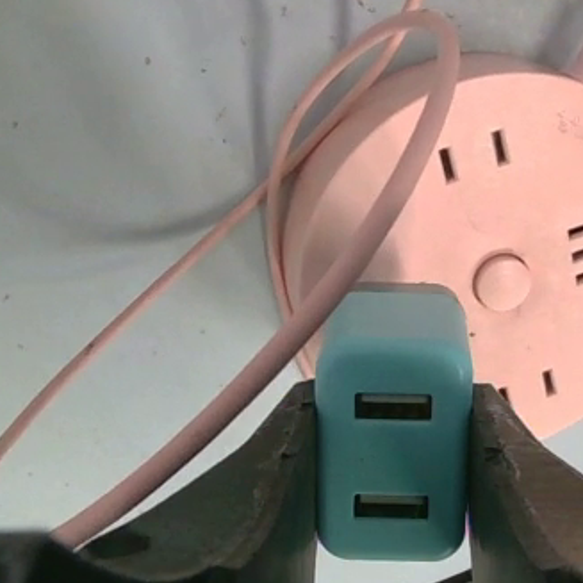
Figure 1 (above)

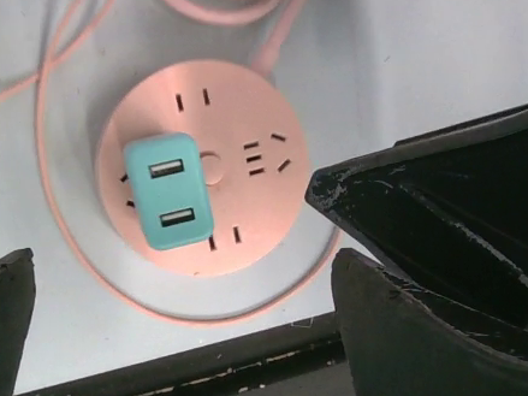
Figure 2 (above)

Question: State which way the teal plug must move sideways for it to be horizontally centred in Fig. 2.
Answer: right

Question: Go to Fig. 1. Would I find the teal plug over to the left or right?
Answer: right

